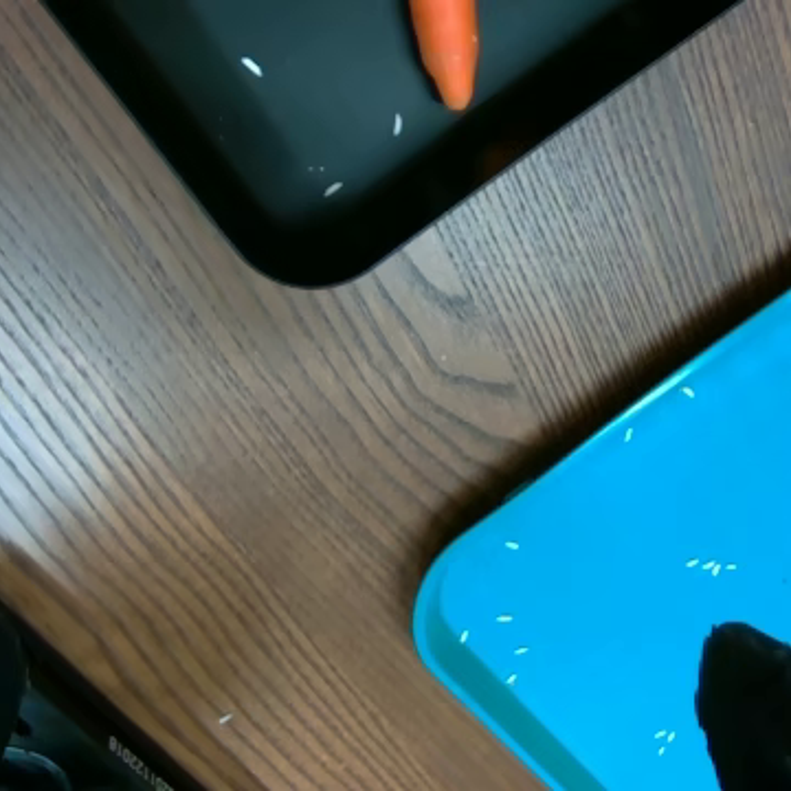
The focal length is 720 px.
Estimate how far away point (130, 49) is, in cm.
19.5
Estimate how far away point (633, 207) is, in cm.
24.0
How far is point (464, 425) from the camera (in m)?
0.263
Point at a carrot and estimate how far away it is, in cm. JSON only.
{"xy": [444, 31], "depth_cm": 19.1}
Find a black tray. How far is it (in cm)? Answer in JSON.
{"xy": [275, 135], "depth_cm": 21.1}
